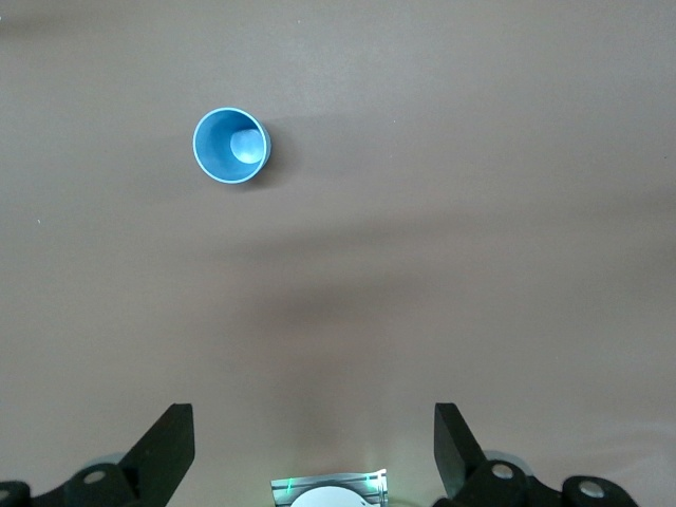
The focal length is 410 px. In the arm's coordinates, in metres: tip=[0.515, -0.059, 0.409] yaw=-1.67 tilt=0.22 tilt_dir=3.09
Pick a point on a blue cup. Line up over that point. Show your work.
Blue cup: pixel (230, 142)
Where the gripper would land: (329, 210)
Offset right in the picture ≈ -0.127 m
Offset up in the picture ≈ 0.095 m
Picture right, in the arm's axes = (cos(yaw), sin(yaw)) = (cos(-1.67), sin(-1.67)) = (-0.099, -0.995)
Picture up, in the arm's axes = (-sin(yaw), cos(yaw)) = (0.995, -0.099)
Move = offset right × picture right + offset up × picture up = -0.127 × (-0.099, -0.995) + 0.095 × (0.995, -0.099) = (0.107, 0.117) m
Goal = tip + move = (0.515, -0.059) + (0.107, 0.117) = (0.622, 0.058) m
Length of the move = √(0.107² + 0.117²) = 0.159 m
Lined up already (within 0.02 m)? 0.159 ≥ 0.02, so no
